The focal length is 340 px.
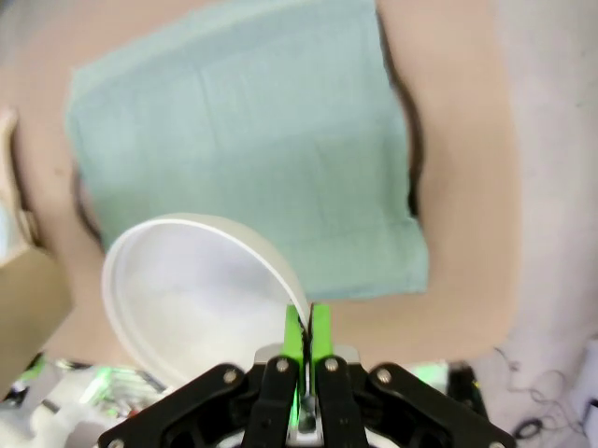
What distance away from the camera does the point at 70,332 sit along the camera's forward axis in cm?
53.2

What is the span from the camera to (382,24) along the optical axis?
0.934 ft

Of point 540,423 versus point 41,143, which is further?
point 540,423

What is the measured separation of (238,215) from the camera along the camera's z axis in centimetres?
37.9

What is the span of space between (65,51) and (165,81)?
195mm

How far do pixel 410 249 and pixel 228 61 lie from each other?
279 millimetres

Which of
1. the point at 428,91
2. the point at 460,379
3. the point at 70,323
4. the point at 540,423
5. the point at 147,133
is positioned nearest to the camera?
the point at 428,91

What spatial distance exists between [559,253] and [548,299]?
23.6 centimetres

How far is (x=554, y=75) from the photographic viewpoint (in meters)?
0.96

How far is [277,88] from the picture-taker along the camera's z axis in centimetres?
32.3

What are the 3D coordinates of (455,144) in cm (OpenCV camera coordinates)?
(16.0, -8.9, 31.7)

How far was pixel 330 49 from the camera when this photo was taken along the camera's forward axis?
0.30 metres

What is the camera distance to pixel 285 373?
0.332 ft

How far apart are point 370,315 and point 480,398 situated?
1.28 metres

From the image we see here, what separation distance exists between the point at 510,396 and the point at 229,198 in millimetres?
1957

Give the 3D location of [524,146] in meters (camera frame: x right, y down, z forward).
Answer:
(0.873, -0.329, 1.089)

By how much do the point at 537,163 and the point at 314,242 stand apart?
121.3cm

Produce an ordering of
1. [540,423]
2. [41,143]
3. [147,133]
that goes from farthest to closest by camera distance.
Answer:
[540,423] > [41,143] > [147,133]

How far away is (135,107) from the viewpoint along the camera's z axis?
0.35 m

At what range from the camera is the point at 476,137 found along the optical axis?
1.018 feet

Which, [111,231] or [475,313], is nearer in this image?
[475,313]

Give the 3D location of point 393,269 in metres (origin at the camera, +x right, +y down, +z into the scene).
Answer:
(0.106, 0.043, 0.371)

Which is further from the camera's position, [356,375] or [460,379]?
[460,379]
